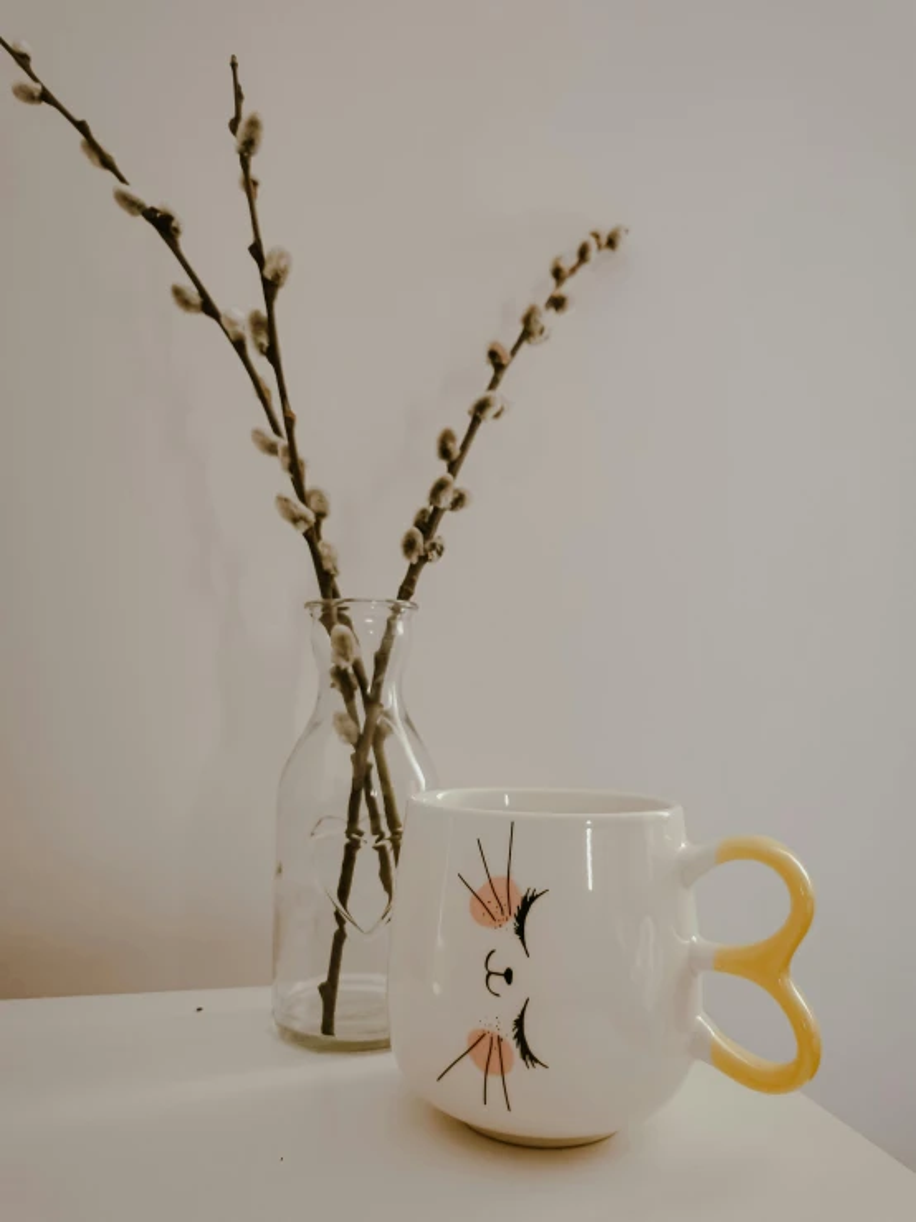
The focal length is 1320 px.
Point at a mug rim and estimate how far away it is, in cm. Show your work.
Location: (539, 796)
Edges: (410, 799), (678, 806)
Span in the image = sqrt((678 - 410)**2 + (806 - 799)**2) = 268 px
Actual span ~ 9.0 cm
Distance from the camera = focal length * actual span / span in the image = 1320 * 9.0 / 268 = 44.3 cm
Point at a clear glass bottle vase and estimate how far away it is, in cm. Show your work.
Location: (346, 827)
Edges: (323, 1045), (366, 599)
Span in the image = sqrt((366 - 323)**2 + (1045 - 599)**2) = 448 px
Actual span ~ 16.6 cm
Distance from the camera = focal length * actual span / span in the image = 1320 * 16.6 / 448 = 48.9 cm
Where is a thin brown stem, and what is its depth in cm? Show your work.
Location: (386, 658)
Edges: (326, 1029), (577, 262)
Span in the image = sqrt((577 - 326)**2 + (1029 - 262)**2) = 807 px
Actual span ~ 29.7 cm
Distance from the camera = focal length * actual span / span in the image = 1320 * 29.7 / 807 = 48.6 cm
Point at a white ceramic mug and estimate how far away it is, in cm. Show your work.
Location: (571, 961)
Edges: (392, 931), (802, 1001)
Span in the image = sqrt((802 - 392)**2 + (1001 - 931)**2) = 416 px
Actual span ~ 12.0 cm
Distance from the camera = focal length * actual span / span in the image = 1320 * 12.0 / 416 = 38.1 cm
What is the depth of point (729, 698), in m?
0.630
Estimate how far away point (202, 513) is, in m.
0.575
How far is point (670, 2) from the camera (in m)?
0.643
